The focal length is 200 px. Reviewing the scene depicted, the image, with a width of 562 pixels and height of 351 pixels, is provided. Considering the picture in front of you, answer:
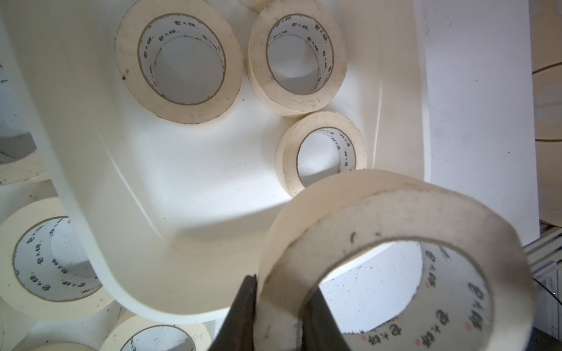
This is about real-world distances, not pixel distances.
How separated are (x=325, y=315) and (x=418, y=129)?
234mm

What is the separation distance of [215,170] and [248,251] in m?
0.10

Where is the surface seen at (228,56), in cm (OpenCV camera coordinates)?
(-5.3, -11.4, 20.2)

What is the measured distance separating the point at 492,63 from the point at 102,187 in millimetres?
568

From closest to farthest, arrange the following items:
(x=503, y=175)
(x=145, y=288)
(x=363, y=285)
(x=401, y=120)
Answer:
(x=145, y=288) → (x=401, y=120) → (x=363, y=285) → (x=503, y=175)

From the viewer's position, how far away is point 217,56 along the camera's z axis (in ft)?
0.76

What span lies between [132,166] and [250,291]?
20.6 cm

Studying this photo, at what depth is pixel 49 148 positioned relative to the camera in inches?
5.18

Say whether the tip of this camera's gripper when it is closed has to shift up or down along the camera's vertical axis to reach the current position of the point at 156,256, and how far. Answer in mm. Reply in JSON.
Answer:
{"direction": "down", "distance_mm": 28}

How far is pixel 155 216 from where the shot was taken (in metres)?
0.22

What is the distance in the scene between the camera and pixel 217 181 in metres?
0.24

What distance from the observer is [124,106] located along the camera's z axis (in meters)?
0.21

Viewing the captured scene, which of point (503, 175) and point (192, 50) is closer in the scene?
point (192, 50)

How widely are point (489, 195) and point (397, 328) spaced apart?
0.41m

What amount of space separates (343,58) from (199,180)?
22.1 cm

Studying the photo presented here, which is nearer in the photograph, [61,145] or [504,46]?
[61,145]

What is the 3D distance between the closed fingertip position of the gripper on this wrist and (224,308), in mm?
110

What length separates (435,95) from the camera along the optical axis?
30.9 cm

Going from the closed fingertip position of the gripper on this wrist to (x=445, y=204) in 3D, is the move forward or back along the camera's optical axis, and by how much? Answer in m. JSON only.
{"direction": "back", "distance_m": 0.032}

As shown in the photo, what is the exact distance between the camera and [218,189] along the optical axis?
0.25 meters

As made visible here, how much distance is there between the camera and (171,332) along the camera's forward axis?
253 millimetres

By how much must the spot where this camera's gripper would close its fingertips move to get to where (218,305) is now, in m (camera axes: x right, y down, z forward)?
(-0.055, 0.059, 0.080)

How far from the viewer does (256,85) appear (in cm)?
21.9

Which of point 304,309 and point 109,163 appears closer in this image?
point 304,309

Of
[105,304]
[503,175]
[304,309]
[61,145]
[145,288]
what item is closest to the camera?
[304,309]

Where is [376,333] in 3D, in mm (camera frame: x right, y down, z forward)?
(54, 83, 110)

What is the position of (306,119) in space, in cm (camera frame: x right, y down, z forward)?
(3.1, -6.1, 22.9)
